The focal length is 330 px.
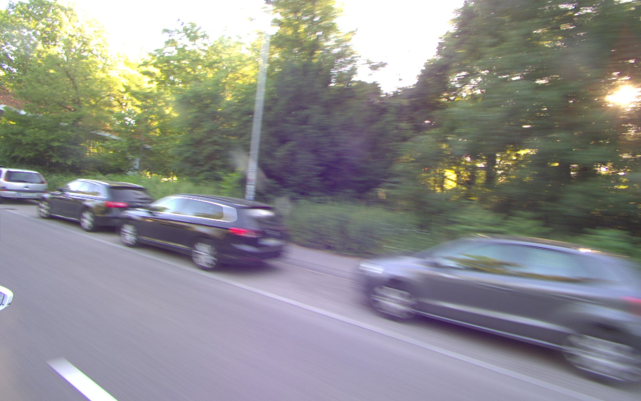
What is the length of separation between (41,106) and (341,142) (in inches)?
941

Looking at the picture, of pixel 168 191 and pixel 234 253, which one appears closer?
pixel 234 253

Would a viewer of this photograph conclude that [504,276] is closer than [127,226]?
Yes

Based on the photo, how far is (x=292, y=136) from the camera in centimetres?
1291

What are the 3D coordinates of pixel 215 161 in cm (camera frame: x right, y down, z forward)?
(-533, -232, 1649)

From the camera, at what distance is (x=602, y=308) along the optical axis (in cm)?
374

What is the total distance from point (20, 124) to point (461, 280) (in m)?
28.5

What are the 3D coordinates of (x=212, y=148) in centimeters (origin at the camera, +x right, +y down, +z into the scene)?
(-535, -283, 1605)

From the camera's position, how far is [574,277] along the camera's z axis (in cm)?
480

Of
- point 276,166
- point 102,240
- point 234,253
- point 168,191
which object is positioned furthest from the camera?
point 168,191

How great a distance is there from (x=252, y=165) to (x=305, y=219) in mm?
3177

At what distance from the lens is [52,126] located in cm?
2142

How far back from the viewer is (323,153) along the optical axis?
40.5 ft

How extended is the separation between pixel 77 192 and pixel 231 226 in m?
6.93

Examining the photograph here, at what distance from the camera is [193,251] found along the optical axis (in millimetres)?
6880

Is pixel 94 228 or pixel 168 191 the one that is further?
pixel 168 191

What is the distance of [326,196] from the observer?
1247cm

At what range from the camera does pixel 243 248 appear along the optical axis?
21.0 ft

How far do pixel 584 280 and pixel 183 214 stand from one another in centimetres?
705

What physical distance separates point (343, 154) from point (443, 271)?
784 cm

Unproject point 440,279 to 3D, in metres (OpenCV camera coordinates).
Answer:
(1.66, 0.95, 4.62)

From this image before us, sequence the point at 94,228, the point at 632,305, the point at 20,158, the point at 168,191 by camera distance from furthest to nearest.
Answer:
1. the point at 20,158
2. the point at 168,191
3. the point at 94,228
4. the point at 632,305

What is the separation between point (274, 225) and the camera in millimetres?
6978
